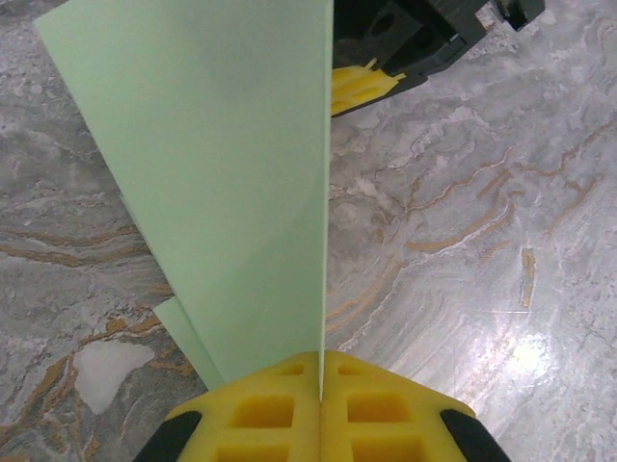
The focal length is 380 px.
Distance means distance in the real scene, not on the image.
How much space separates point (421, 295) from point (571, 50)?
16.2 centimetres

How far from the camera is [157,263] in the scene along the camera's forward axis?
12.2 cm

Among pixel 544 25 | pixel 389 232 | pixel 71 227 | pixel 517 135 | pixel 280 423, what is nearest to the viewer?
pixel 280 423

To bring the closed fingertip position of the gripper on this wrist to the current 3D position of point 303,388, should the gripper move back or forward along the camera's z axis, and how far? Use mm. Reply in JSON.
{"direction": "back", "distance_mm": 22}

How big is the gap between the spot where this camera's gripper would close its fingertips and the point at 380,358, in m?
0.039

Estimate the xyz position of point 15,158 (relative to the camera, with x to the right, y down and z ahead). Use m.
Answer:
(-0.099, -0.024, 0.125)

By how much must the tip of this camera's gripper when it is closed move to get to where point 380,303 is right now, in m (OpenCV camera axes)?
(0.022, -0.010, 0.038)

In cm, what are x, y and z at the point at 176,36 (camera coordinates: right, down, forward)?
(-3.8, -5.4, 10.4)

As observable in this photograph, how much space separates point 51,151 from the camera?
0.419ft

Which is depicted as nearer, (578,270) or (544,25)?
(578,270)

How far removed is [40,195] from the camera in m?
0.122

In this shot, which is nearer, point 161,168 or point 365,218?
point 161,168

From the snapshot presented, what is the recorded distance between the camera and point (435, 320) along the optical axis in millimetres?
133

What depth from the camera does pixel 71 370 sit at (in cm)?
10.8

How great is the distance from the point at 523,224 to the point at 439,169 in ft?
0.135

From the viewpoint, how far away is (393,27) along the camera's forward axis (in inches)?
3.47

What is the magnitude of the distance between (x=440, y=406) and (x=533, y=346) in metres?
0.094

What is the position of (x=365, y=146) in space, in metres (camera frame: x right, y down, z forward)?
(0.021, -0.034, 0.152)

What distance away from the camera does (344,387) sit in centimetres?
7.1

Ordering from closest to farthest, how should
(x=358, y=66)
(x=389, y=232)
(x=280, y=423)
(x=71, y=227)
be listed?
(x=280, y=423) < (x=358, y=66) < (x=71, y=227) < (x=389, y=232)

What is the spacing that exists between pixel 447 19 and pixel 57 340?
0.137 m

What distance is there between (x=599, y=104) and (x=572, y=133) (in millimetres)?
28

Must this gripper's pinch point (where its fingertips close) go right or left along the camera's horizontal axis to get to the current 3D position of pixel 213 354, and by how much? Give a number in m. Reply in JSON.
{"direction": "left", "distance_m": 0.031}

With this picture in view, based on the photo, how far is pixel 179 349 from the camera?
115mm

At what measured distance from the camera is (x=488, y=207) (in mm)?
153

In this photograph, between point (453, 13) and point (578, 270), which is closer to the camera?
point (453, 13)

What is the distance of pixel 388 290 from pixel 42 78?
146mm
